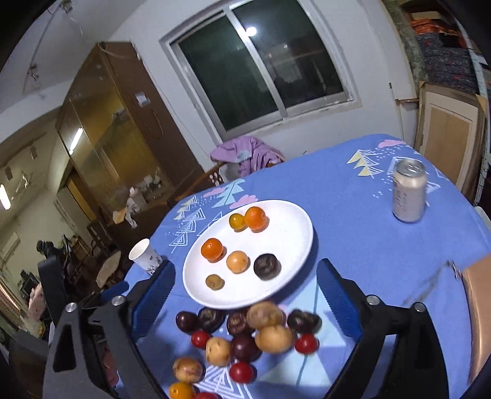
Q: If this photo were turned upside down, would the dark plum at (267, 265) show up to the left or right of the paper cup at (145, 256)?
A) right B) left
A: B)
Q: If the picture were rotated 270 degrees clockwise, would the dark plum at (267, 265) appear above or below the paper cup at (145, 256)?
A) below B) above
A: B)
